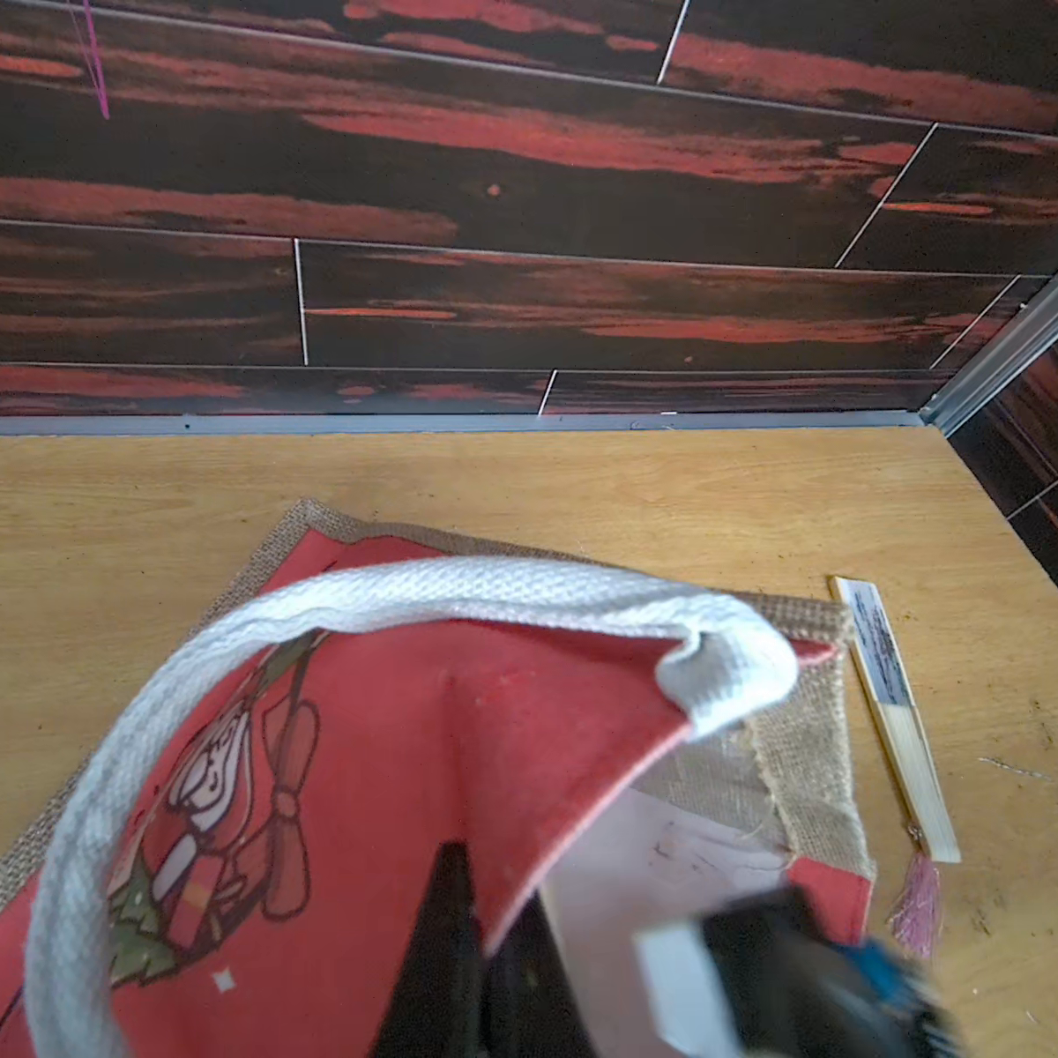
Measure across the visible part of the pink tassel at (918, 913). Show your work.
Physical size ≈ 5.8 cm
Edge pixels: (905, 949), (937, 866)
Size in the image = √((937 − 905)² + (949 − 866)²) = 89 px
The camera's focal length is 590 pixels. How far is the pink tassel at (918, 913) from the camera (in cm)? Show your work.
Distance = focal length × physical size ÷ size in the image = 590 × 5.8 ÷ 89 = 38.4 cm
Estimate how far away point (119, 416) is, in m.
0.488
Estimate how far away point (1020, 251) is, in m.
0.529
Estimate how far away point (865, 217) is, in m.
0.467
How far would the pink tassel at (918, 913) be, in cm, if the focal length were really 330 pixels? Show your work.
Distance = focal length × physical size ÷ size in the image = 330 × 5.8 ÷ 89 = 21.5 cm
